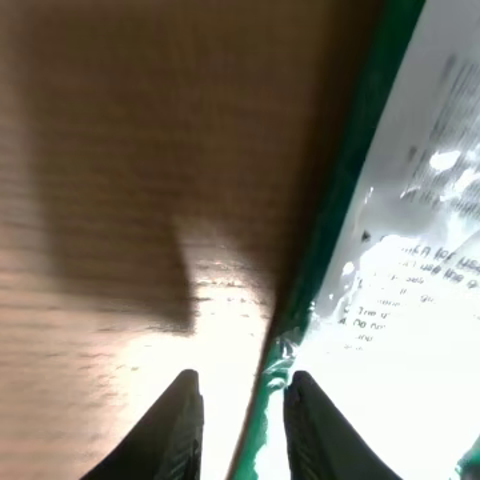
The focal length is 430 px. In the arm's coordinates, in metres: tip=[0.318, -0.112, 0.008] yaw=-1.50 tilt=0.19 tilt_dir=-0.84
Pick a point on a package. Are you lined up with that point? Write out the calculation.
Package: at (472, 320)
Where the gripper would land: (226, 346)
Offset right in the picture: about 0.065 m
Offset up in the picture: about 0.006 m
Picture right, in the arm's axes = (cos(yaw), sin(yaw)) = (cos(-1.50), sin(-1.50)) = (0.071, -0.997)
Picture up, in the arm's axes = (-sin(yaw), cos(yaw)) = (0.997, 0.071)
Move = offset right * picture right + offset up * picture up = 0.065 * (0.071, -0.997) + 0.006 * (0.997, 0.071) = (0.011, -0.064) m
Target = tip + move = (0.318, -0.112) + (0.011, -0.064) = (0.329, -0.176) m
Distance to move = sqrt(0.011^2 + (-0.064)^2) = 0.065 m
Lined up (within 0.02 m)? 0.065 >= 0.02, so no
